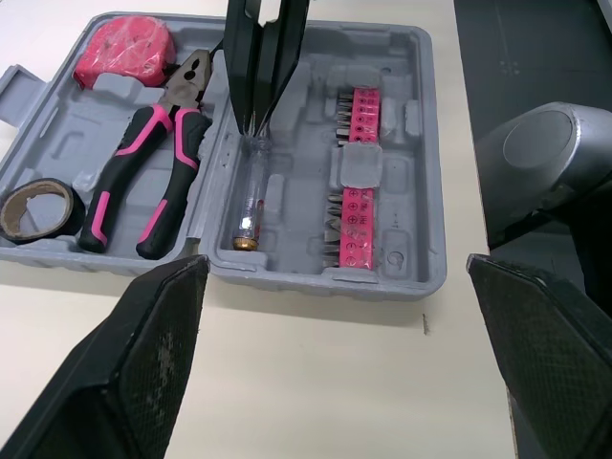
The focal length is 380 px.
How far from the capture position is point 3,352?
180mm

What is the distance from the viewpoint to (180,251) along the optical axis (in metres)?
0.18

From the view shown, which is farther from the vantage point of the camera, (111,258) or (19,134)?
(19,134)

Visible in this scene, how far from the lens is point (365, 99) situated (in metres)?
0.23

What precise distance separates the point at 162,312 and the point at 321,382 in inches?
4.79

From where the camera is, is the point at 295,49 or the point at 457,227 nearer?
the point at 295,49

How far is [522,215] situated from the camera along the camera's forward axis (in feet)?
1.10

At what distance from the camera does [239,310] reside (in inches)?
7.43

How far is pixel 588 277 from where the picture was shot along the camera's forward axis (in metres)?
0.29

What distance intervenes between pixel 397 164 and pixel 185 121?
12.8cm

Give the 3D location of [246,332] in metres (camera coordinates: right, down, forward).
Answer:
(-0.030, 0.049, 0.183)

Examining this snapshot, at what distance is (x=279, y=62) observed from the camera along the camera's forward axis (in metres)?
0.17

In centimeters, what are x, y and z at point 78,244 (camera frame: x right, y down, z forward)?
(-11.8, 0.6, 19.0)

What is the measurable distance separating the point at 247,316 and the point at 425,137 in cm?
13.8

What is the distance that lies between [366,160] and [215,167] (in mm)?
83

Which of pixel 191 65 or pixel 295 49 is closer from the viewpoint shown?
pixel 295 49

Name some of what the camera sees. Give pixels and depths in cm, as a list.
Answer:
- pink tape measure [119,58]: 24.9 cm
- black tape roll [37,207]: 20.7 cm

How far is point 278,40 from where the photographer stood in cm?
16.7
